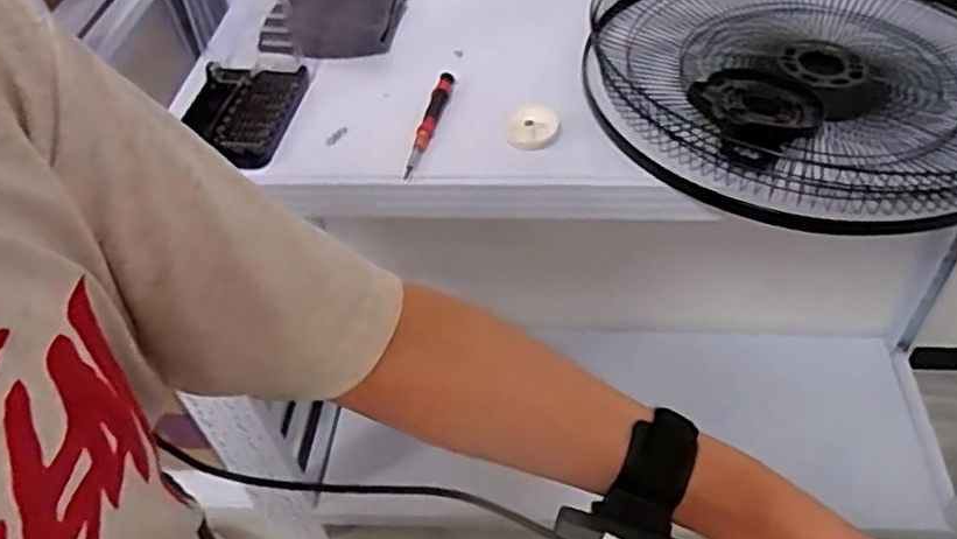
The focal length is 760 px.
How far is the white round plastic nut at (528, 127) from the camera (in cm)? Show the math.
Opposite edges: (504, 127), (559, 127)
True size across the line of sight: about 5.7 cm
Apparent size = 559 - 504 = 55 px
Depth = focal length * true size / apparent size = 760 * 5.7 / 55 = 78.8 cm
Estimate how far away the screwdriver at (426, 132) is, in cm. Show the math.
Opposite edges: (450, 72), (406, 180)
True size across the line of sight: about 12.3 cm
Apparent size = sqrt((450 - 406)^2 + (180 - 72)^2) = 117 px
Depth = focal length * true size / apparent size = 760 * 12.3 / 117 = 79.9 cm
